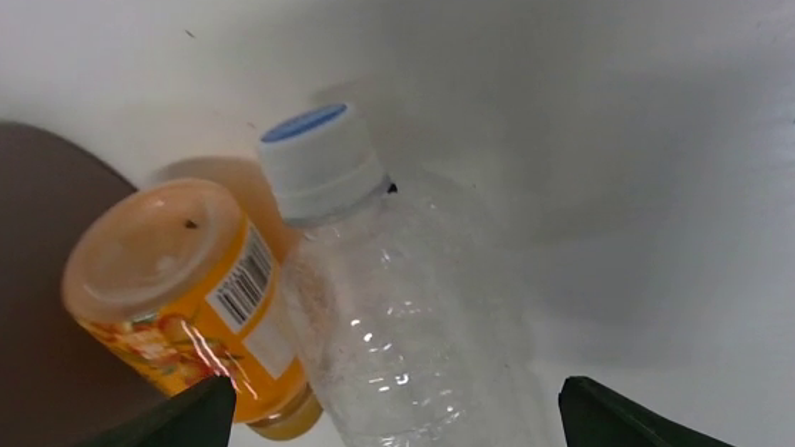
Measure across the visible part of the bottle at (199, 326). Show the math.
Real size: about 5.9 cm
Edge pixels: (152, 382), (268, 247)
Apparent size = sqrt((268 - 152)^2 + (382 - 247)^2) = 178 px
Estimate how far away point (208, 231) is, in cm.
17.6
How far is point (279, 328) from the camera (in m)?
0.20
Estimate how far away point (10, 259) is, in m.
0.19
